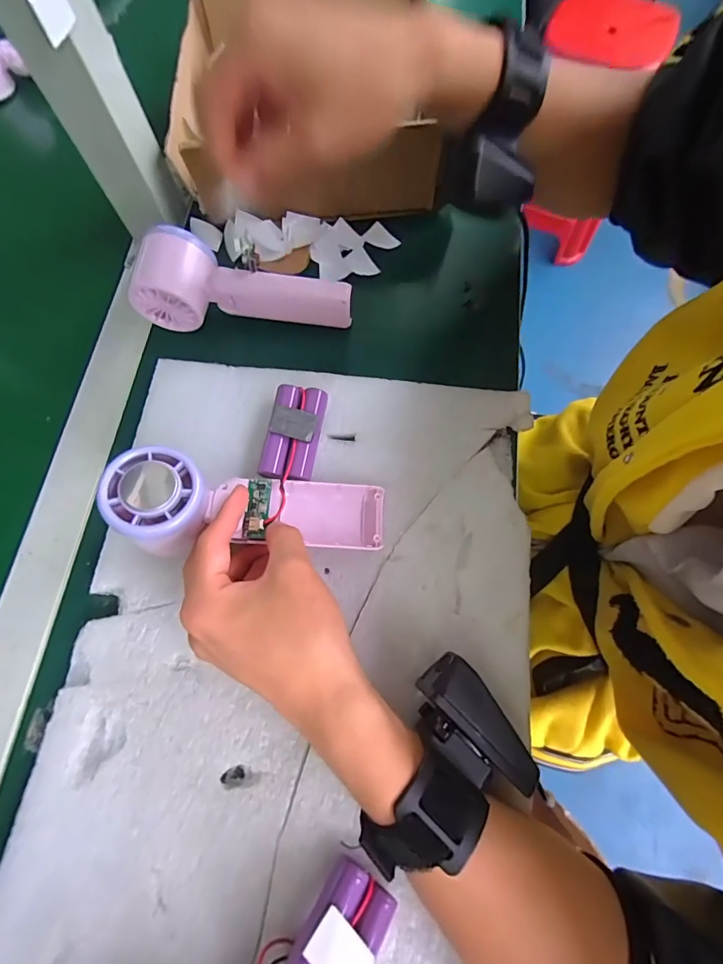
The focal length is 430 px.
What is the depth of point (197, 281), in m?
0.30
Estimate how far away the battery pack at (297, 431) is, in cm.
29.9
